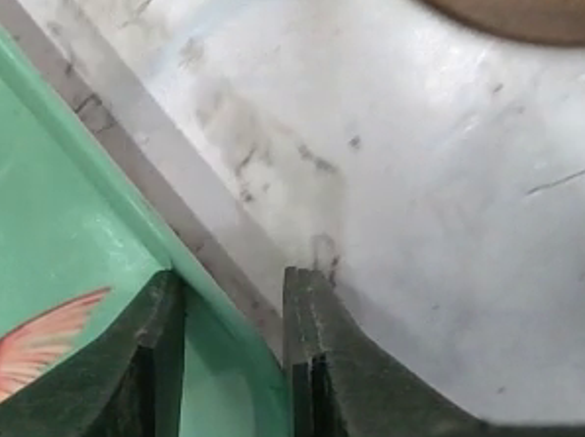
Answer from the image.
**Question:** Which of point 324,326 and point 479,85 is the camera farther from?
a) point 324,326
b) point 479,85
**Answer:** b

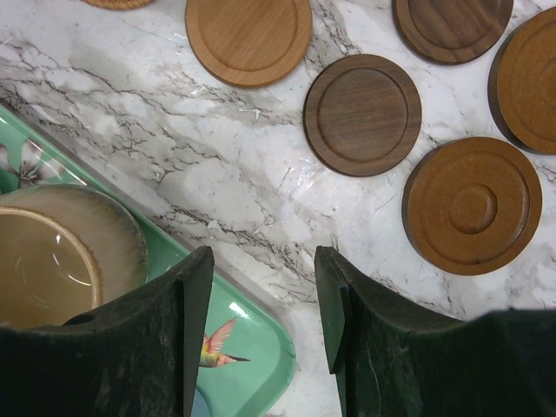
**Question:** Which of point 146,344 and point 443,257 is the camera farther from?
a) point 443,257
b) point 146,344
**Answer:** a

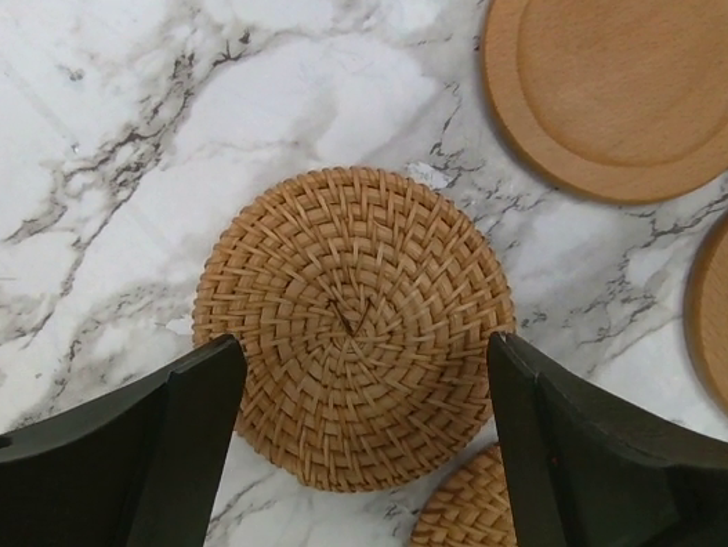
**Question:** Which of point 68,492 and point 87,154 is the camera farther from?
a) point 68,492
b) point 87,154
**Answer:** b

